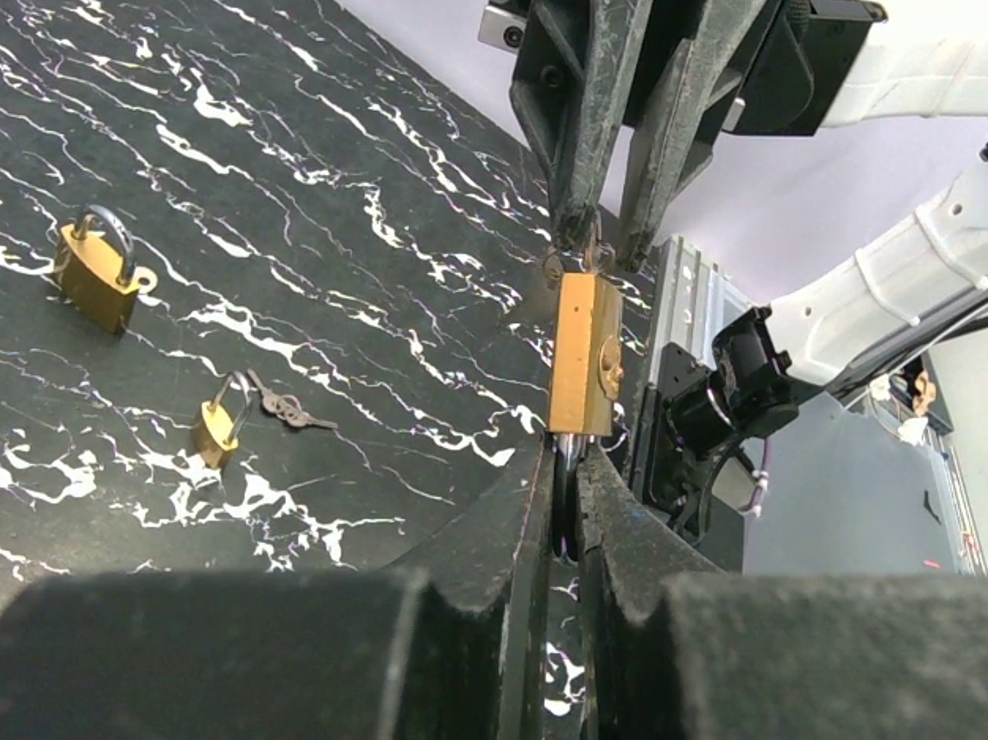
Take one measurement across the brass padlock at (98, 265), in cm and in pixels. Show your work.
Actual span ≈ 5.3 cm
Edges: (64, 224), (133, 306)
Span in pixels = sqrt((133 - 64)^2 + (306 - 224)^2) = 107 px
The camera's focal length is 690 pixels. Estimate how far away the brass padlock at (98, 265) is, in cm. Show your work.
Depth = focal length * actual span / span in pixels = 690 * 5.3 / 107 = 34.2 cm
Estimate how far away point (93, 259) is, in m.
0.352
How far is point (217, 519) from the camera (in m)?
0.360
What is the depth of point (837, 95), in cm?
29.8
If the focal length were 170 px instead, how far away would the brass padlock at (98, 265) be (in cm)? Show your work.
Depth = focal length * actual span / span in pixels = 170 * 5.3 / 107 = 8.4 cm
